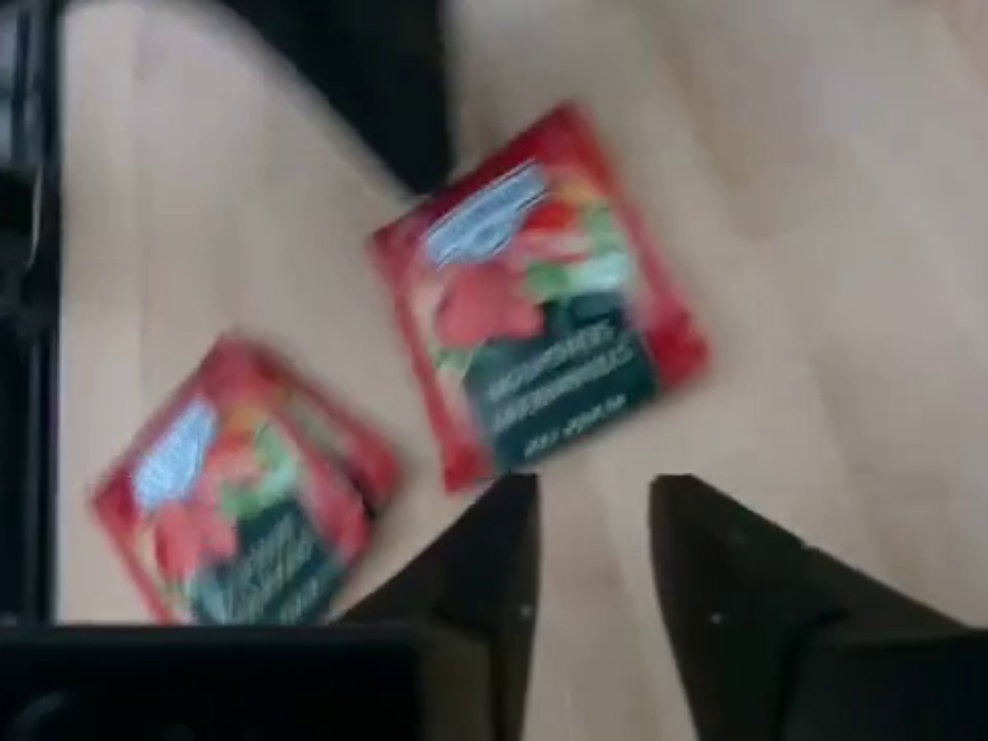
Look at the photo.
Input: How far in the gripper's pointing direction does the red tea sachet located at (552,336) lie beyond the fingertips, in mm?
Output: roughly 50 mm
